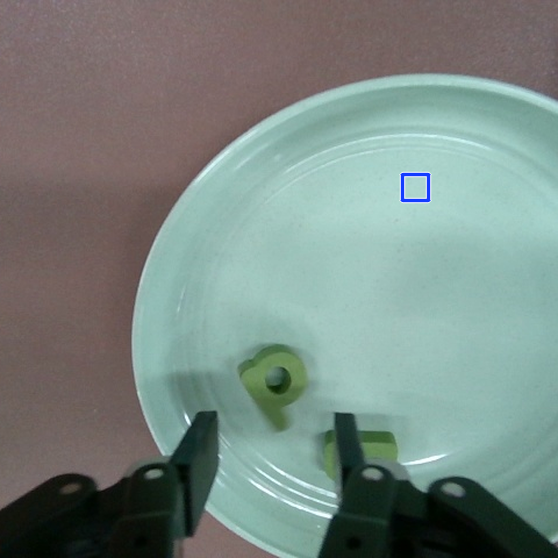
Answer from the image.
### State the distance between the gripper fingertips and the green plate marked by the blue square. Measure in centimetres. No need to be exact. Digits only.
11

